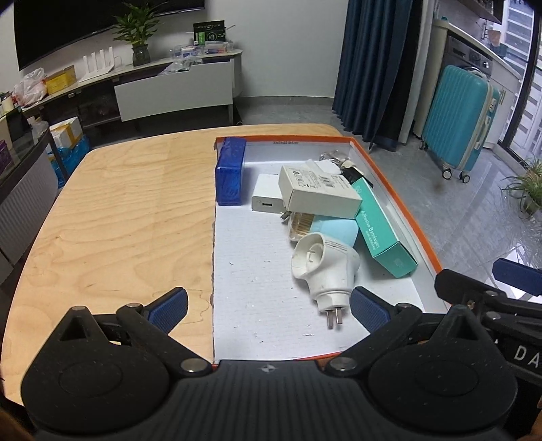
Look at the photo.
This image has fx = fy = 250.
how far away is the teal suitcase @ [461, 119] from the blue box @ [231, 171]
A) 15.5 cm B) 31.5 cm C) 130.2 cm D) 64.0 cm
C)
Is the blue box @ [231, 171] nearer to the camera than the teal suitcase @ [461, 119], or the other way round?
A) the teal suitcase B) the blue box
B)
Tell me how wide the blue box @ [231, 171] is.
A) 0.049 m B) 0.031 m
B)
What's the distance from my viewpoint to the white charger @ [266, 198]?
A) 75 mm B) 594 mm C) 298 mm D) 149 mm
C)
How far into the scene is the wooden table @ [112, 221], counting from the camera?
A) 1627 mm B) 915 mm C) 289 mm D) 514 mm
C)
